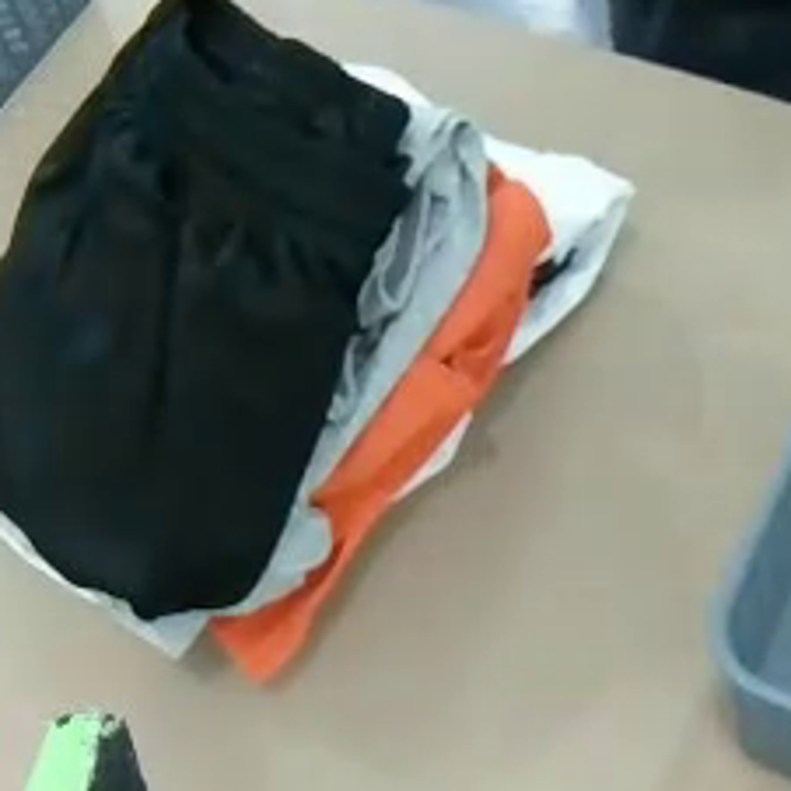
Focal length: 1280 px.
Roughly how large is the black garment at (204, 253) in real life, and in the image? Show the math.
Actual size ≈ 22.5 cm
Opposite edges: (55, 569), (302, 47)
Apparent size = √((302 − 55)² + (569 − 47)²) = 577 px
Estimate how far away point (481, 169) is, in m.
0.498
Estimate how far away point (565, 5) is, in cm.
195.8
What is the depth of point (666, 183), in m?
0.646
